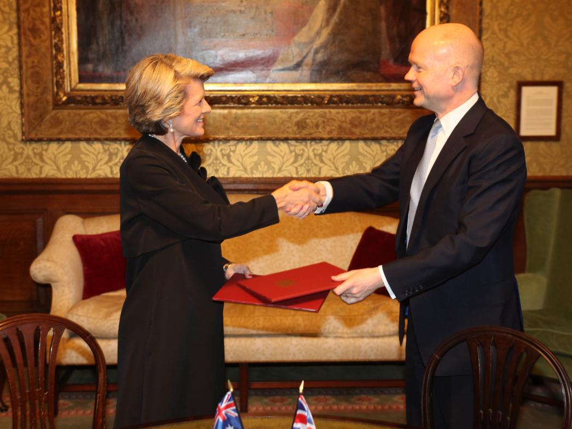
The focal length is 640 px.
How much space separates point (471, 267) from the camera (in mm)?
2207

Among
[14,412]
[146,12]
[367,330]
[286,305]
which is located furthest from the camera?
[146,12]

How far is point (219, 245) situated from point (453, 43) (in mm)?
1120

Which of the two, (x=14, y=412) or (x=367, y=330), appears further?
(x=367, y=330)

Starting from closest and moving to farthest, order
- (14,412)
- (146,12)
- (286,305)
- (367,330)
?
1. (14,412)
2. (286,305)
3. (367,330)
4. (146,12)

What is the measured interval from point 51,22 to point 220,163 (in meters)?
1.55

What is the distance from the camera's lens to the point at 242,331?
3.79 metres

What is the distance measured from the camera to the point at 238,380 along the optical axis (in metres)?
4.36

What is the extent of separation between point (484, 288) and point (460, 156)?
0.47m

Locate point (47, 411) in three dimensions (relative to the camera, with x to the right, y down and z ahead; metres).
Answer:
(-0.77, 0.64, 2.06)

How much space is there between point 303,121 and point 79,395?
243 cm

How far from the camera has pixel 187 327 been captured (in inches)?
87.1

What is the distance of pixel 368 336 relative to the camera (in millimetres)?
3847

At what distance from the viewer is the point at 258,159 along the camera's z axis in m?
4.77

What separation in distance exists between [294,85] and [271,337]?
1.91 meters

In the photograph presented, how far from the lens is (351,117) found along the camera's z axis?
4.73m

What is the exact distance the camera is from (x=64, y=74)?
4.56 m

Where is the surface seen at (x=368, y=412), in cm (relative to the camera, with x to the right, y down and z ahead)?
(49, 118, 378)

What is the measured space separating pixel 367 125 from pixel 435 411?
2.79m

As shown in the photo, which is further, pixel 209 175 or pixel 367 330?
pixel 209 175

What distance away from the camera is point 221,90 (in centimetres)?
465

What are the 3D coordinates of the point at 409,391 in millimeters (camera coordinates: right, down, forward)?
(466, 670, 2418)

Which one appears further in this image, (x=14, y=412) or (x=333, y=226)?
(x=333, y=226)
